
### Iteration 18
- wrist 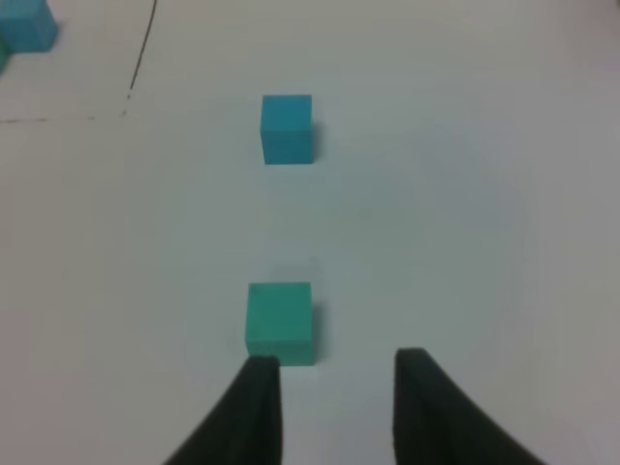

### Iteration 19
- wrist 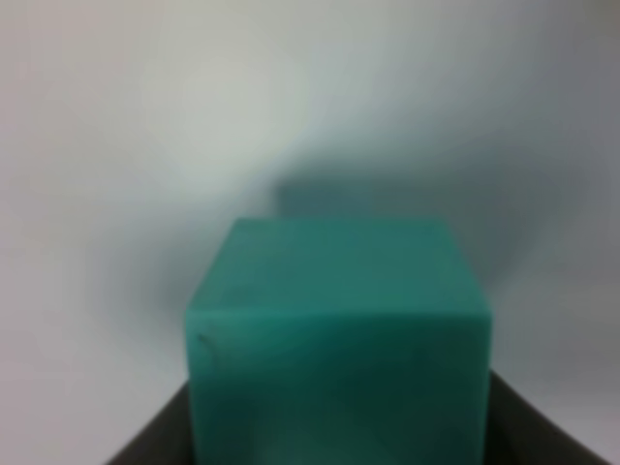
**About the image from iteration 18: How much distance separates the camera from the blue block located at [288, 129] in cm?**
45cm

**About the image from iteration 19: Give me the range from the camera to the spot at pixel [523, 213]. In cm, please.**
13cm

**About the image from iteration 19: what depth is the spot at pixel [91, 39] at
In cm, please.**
12cm

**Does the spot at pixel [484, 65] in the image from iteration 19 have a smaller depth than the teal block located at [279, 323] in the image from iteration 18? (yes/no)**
yes

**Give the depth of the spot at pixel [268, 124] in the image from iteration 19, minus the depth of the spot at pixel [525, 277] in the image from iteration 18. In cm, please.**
-29cm

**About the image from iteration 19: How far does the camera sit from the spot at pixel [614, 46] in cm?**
11cm

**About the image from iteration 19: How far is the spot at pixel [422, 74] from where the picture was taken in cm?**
12cm

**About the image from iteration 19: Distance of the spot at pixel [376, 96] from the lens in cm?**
12cm

